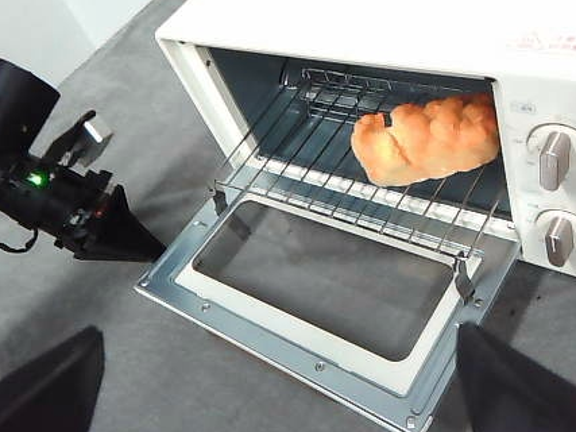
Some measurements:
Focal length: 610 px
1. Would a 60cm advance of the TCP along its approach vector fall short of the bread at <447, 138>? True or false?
False
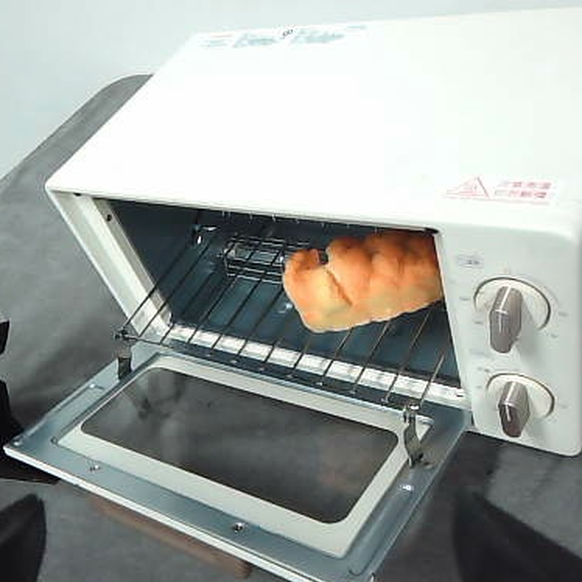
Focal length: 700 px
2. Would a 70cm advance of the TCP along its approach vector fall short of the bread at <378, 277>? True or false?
False
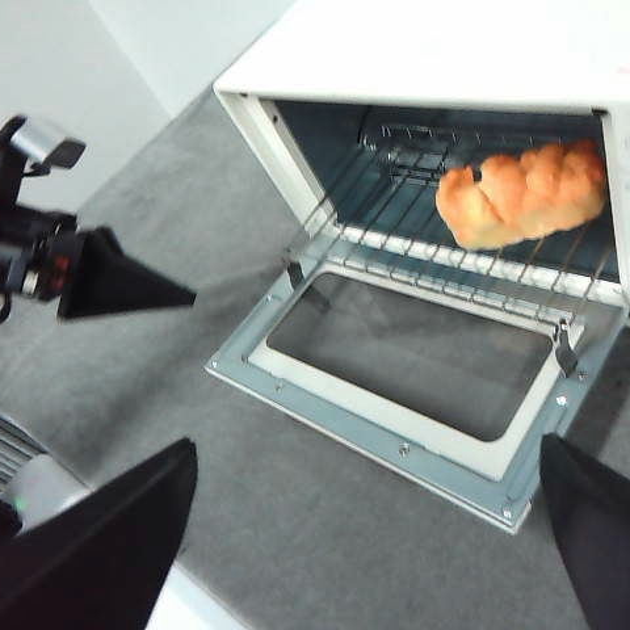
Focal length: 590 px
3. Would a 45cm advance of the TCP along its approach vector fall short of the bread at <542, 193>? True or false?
False
